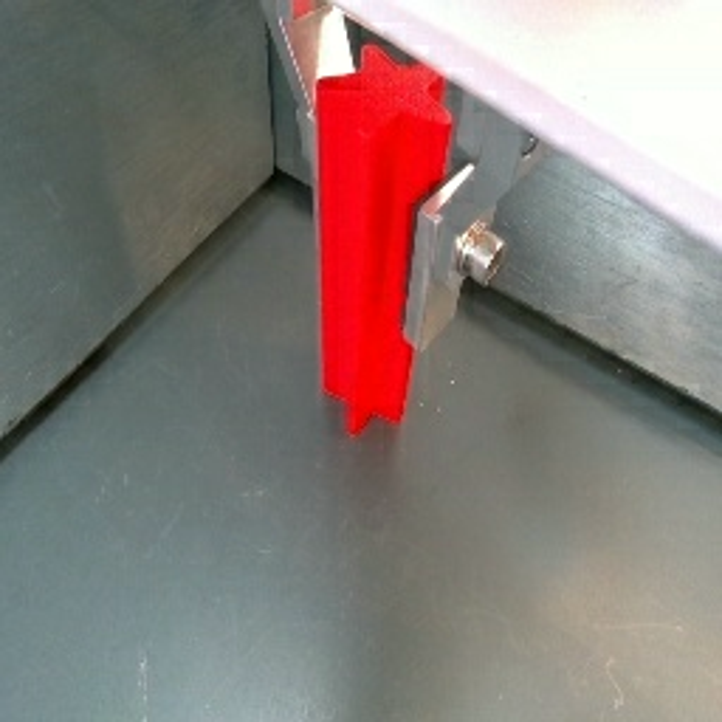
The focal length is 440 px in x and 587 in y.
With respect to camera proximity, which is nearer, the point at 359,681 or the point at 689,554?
the point at 359,681

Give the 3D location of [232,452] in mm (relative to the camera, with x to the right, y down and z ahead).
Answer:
(-47, 26, 174)

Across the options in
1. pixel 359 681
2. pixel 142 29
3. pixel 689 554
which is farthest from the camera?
pixel 142 29

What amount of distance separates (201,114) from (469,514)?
7.57 inches

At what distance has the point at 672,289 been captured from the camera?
0.180 meters

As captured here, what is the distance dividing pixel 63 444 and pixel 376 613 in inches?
5.18

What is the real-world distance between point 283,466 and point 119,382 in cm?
7.9

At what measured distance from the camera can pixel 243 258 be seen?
229 mm

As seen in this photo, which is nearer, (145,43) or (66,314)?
(66,314)

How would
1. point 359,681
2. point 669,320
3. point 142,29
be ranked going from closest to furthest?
point 359,681 → point 669,320 → point 142,29

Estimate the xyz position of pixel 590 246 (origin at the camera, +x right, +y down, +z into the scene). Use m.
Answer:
(0.104, -0.038, 0.191)

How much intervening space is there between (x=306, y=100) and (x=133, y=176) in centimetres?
11.5

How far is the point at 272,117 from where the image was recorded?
9.99 inches

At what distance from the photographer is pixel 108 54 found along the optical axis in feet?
0.642

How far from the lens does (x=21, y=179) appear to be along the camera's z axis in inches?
6.82

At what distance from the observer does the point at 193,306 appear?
212mm

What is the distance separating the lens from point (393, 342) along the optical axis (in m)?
0.162

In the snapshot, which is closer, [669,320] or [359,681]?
[359,681]

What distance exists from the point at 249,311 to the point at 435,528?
0.113 meters

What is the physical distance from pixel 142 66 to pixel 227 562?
0.571 ft

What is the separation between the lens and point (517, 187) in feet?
0.663

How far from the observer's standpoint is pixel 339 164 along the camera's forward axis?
129mm

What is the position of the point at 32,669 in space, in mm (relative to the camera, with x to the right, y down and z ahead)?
(-99, 71, 136)
